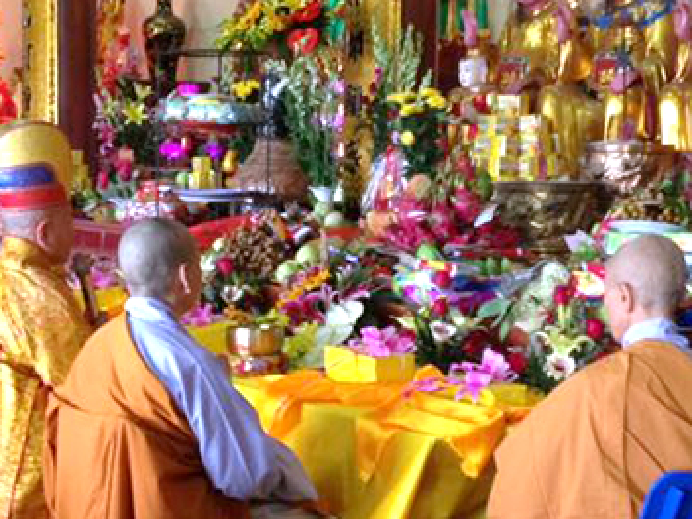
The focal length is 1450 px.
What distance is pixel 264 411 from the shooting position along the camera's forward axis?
3.53 metres

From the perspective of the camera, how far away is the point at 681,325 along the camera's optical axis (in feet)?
12.4

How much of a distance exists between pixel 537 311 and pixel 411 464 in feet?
2.19

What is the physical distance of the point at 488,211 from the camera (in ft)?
15.8

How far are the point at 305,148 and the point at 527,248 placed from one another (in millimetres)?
1556

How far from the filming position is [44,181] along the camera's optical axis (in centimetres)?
349

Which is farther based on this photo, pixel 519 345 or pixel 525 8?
pixel 525 8

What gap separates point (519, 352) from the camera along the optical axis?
12.1 ft

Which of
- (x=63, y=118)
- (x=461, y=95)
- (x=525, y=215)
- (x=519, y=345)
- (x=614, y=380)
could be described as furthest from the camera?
(x=63, y=118)

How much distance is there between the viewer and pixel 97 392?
296 centimetres

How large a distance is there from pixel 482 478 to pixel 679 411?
2.28 feet

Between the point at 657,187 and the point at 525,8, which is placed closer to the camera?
the point at 657,187

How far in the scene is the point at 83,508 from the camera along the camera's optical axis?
2.96 metres

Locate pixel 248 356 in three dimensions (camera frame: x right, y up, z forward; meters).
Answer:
(-0.26, -0.26, 3.86)

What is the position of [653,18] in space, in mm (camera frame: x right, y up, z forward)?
(1499, 1173, 7100)

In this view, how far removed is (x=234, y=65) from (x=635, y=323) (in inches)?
188

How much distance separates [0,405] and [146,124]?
153 inches

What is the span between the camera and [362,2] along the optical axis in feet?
23.7

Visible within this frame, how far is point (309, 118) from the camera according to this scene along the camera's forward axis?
20.4 feet

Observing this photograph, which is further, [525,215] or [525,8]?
[525,8]

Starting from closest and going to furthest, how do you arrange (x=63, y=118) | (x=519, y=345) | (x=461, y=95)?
(x=519, y=345)
(x=461, y=95)
(x=63, y=118)

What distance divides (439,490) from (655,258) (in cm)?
77

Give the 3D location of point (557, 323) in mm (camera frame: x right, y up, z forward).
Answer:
(532, -161, 3653)
